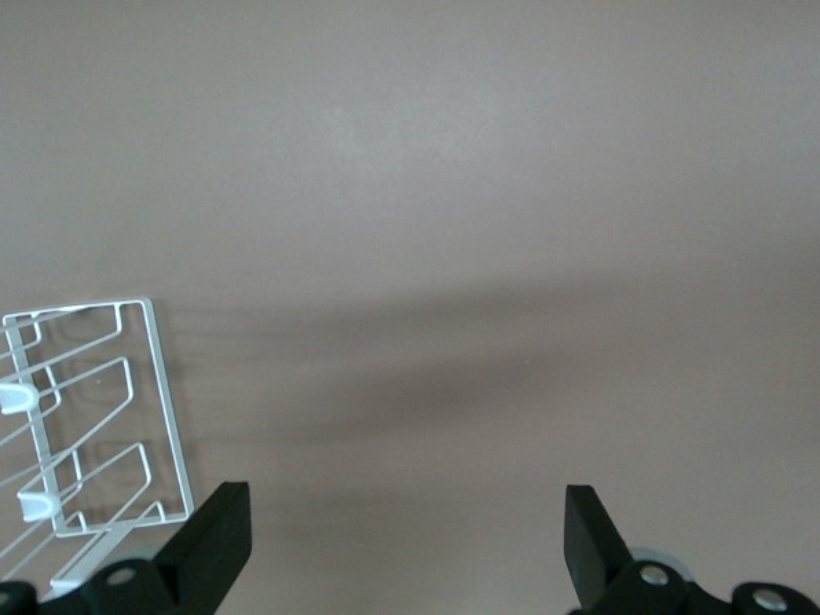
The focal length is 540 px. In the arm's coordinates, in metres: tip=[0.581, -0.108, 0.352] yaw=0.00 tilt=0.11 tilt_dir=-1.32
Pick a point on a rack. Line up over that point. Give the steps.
Rack: pixel (98, 424)
Going straight down, the gripper lands at: (423, 286)
Offset right in the picture ≈ -0.296 m
Offset up in the picture ≈ -0.112 m
Picture right, in the arm's axes = (cos(yaw), sin(yaw)) = (cos(0.00), sin(0.00)) = (1.000, 0.000)
Picture up, in the arm's axes = (-sin(yaw), cos(yaw)) = (0.000, 1.000)
Move = offset right * picture right + offset up * picture up = -0.296 * (1.000, 0.000) + (-0.112) * (0.000, 1.000) = (-0.296, -0.112) m
Target = tip + move = (0.581, -0.108) + (-0.296, -0.112) = (0.285, -0.220) m
Distance to move = sqrt((-0.296)^2 + (-0.112)^2) = 0.316 m
Lined up before the move (within 0.02 m)? 0.316 >= 0.02, so no
